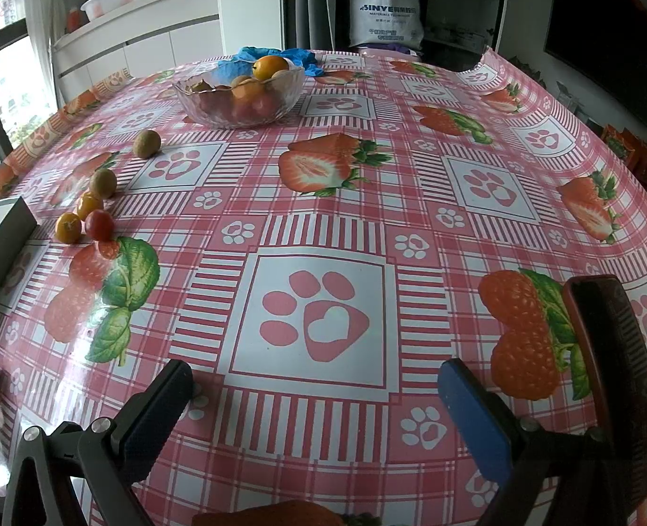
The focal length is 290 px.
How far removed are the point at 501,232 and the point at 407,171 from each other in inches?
3.15

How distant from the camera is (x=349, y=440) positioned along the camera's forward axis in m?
0.093

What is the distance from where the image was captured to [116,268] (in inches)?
5.55

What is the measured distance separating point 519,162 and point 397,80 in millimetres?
232

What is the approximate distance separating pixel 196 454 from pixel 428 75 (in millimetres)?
558

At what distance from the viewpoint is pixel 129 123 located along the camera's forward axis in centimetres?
28.6

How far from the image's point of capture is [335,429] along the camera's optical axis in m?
0.096

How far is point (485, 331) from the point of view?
4.82 inches

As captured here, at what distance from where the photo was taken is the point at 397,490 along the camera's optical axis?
80 mm

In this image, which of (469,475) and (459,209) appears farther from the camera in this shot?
(459,209)

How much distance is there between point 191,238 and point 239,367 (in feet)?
0.276

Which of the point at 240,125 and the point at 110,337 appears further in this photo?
the point at 240,125

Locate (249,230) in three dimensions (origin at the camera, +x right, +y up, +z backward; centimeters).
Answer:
(-4.2, 1.8, -15.9)

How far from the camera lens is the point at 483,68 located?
1.321 ft

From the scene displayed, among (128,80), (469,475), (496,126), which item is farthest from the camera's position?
(128,80)

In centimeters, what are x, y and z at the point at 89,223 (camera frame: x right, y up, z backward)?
(-15.2, 2.9, -14.3)

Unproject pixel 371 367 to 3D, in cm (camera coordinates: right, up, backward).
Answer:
(2.0, -4.2, -11.2)

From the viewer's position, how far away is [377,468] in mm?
86

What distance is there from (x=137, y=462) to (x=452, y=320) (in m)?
0.138

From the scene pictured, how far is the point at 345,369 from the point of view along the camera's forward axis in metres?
0.111

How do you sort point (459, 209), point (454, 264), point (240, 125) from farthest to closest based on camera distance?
1. point (240, 125)
2. point (459, 209)
3. point (454, 264)

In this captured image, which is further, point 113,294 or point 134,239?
point 134,239

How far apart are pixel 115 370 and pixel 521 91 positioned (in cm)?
54.4
